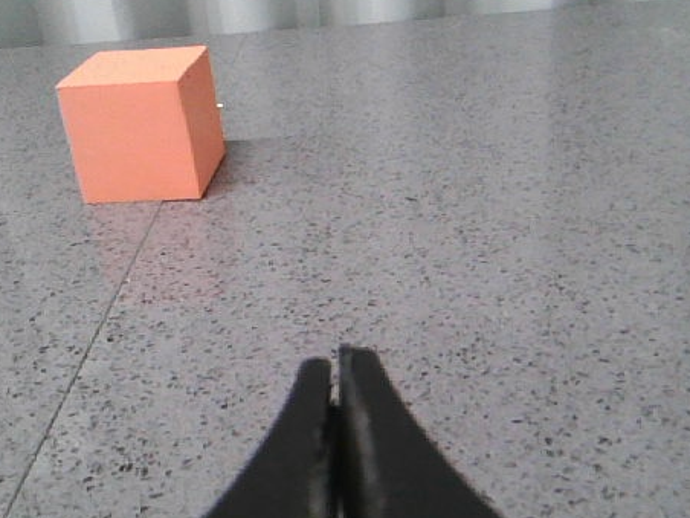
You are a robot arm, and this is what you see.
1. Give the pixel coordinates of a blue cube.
No blue cube visible
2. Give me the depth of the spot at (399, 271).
30.6 centimeters
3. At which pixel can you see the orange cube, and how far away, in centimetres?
(142, 124), 35.7 centimeters
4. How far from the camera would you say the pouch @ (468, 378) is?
No pouch in this image
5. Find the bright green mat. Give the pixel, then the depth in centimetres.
Not in the image
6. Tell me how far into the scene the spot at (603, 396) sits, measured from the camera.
23.8 centimeters
